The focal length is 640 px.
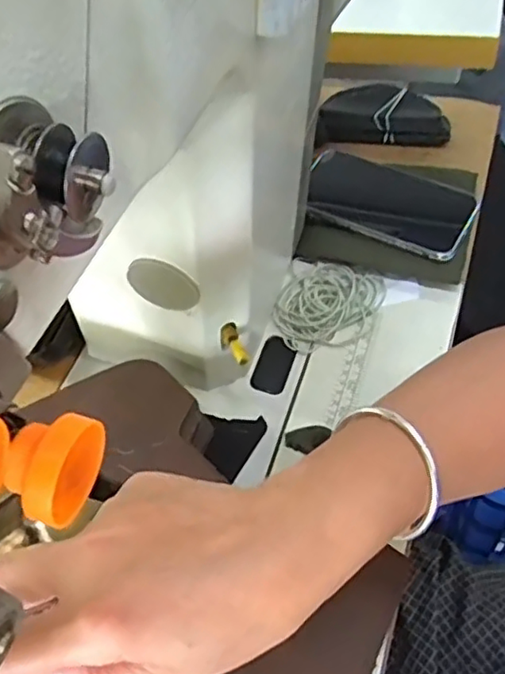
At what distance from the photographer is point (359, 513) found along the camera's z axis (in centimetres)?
25.6

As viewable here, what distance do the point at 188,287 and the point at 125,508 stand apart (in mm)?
173

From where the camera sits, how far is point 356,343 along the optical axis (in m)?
0.532

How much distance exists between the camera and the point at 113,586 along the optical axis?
8.94 inches

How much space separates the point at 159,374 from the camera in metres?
0.453

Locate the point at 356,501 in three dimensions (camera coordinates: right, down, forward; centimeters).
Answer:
(4.3, 6.8, 25.8)

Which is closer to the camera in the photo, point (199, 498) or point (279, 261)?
point (199, 498)

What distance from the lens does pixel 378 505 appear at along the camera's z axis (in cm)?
26.0

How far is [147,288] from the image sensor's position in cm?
41.2

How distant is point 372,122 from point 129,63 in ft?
1.627

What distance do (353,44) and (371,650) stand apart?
72.8 cm

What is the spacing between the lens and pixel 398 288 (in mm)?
558

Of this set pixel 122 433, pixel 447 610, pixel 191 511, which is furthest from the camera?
pixel 447 610

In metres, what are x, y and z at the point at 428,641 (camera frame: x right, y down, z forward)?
(0.151, 0.262, 0.531)

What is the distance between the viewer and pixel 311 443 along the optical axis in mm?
467

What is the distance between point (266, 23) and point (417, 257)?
32.3 centimetres

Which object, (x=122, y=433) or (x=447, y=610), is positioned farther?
(x=447, y=610)

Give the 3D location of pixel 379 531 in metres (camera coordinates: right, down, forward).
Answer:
(0.052, 0.080, 0.255)

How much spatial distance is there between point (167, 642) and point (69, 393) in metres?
0.240

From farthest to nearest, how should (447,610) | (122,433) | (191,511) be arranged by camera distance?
1. (447,610)
2. (122,433)
3. (191,511)

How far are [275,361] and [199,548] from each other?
0.301m

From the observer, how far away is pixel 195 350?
1.521 ft
